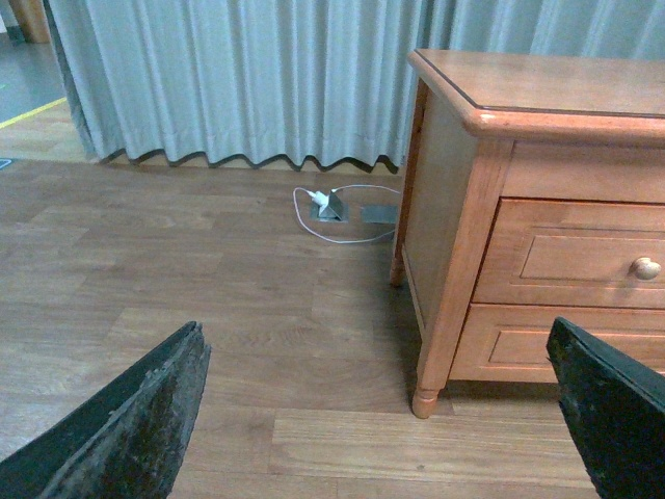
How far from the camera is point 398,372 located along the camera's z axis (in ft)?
2.55

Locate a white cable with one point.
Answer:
(340, 241)

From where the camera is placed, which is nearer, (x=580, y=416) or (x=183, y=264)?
(x=580, y=416)

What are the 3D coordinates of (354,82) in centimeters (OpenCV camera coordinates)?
(7.6, -58.8, 140.3)

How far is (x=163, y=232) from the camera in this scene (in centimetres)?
116.7

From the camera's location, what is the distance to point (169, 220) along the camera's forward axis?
1225mm

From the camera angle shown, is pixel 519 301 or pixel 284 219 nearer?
pixel 519 301

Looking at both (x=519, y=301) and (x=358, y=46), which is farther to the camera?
(x=358, y=46)

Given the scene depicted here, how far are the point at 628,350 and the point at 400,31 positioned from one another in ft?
3.78

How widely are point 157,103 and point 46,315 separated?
84.0 cm

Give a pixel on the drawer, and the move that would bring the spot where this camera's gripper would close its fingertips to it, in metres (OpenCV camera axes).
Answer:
(582, 254), offset (0.287, -0.023, 0.385)

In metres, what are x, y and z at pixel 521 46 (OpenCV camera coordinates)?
(0.596, -0.661, 1.296)

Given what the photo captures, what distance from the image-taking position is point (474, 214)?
456 mm

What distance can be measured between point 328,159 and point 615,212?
1186 millimetres

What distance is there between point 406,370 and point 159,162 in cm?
126.6

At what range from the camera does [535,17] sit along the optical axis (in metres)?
1.25

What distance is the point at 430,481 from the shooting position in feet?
1.98

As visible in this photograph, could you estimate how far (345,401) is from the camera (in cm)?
71.9

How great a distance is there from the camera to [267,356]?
2.649 feet
